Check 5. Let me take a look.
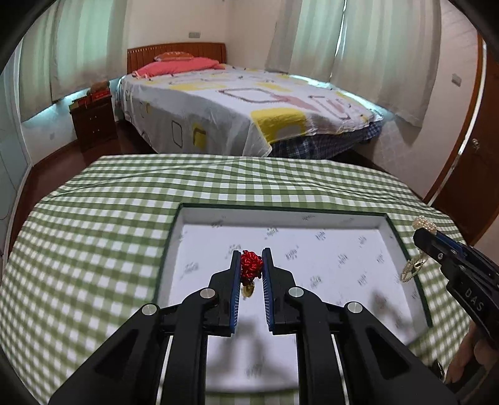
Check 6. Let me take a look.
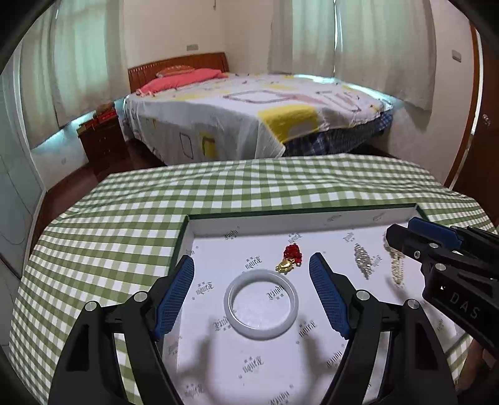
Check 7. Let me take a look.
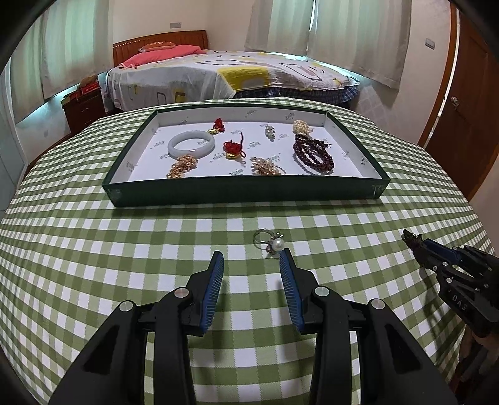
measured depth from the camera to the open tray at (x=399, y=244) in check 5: 23 cm
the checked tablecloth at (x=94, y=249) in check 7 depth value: 14 cm
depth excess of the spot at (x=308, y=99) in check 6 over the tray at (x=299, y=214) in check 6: 38 cm
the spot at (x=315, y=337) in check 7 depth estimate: 11 cm
